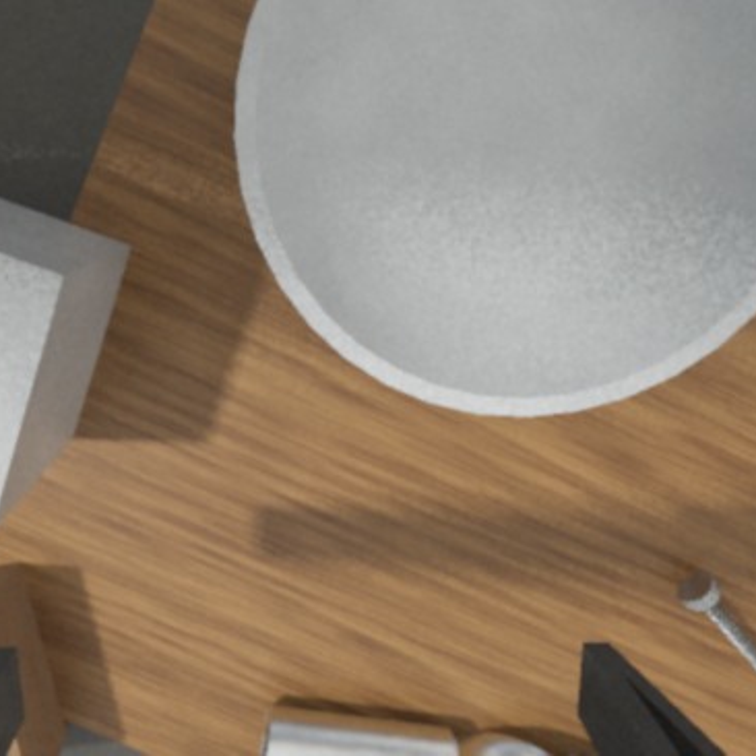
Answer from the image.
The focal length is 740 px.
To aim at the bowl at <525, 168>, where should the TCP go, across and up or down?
right by 3.9 centimeters and up by 6.9 centimeters
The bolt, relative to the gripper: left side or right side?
right
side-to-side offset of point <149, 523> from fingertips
left by 2.9 centimeters
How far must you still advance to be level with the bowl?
~4.2 centimeters
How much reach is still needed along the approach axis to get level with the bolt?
~4.0 centimeters
